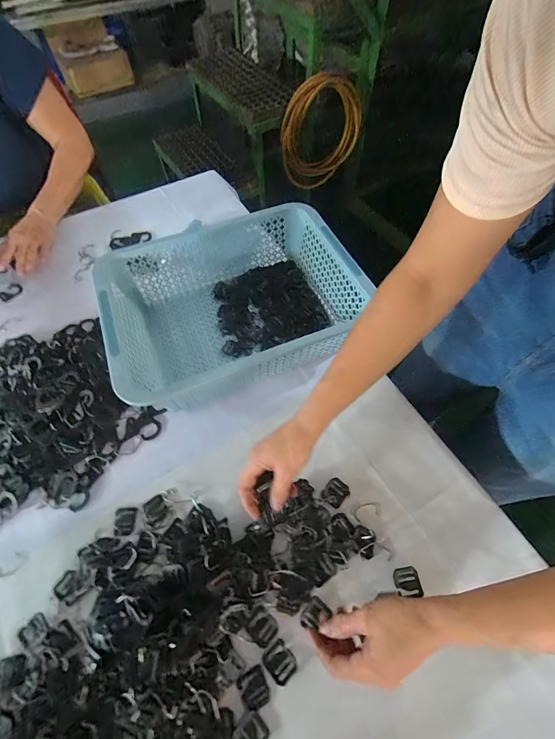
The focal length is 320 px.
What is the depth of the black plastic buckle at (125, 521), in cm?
43.0
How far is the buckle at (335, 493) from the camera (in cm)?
44.3
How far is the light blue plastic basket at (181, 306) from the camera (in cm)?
53.3
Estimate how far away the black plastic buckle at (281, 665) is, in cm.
35.7
